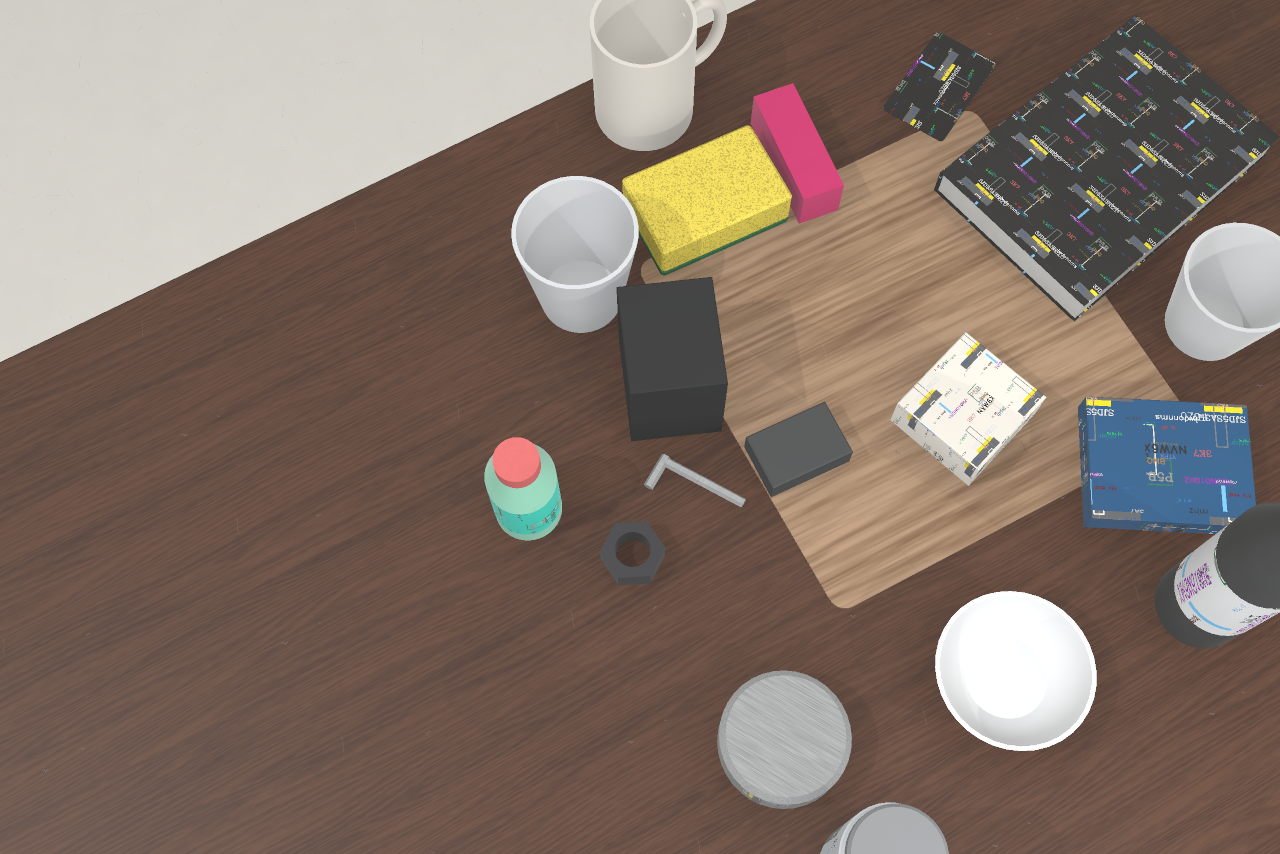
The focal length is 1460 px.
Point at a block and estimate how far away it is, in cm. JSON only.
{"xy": [798, 449], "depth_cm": 101.0}
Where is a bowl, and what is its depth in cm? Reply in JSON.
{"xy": [1015, 671], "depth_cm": 97.6}
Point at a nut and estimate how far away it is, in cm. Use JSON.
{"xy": [626, 535], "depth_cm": 99.9}
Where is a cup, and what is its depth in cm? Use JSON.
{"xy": [576, 249], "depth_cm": 107.2}
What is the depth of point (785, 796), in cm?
91.8
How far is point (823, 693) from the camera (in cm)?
94.0
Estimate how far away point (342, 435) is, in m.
1.042
